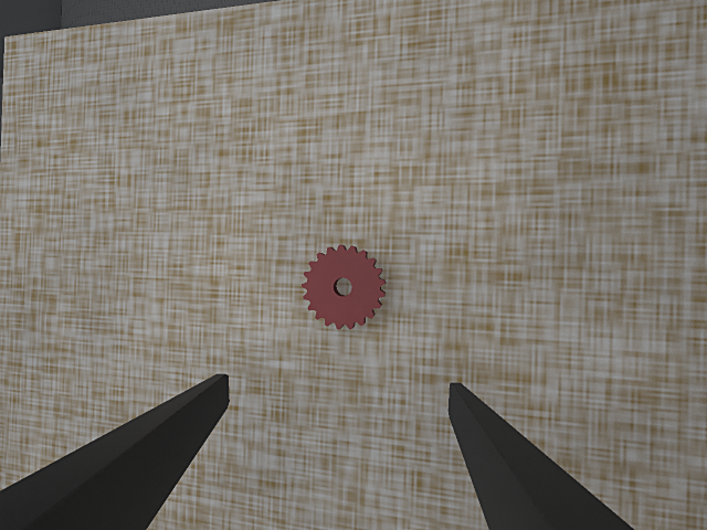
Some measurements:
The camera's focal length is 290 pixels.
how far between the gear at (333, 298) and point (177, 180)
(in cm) 12.7
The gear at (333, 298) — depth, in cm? 16.1
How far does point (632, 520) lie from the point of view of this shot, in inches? 5.6
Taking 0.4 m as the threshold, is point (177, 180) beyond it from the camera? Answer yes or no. no
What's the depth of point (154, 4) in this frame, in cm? 114.1
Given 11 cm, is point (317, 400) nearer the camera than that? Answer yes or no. no
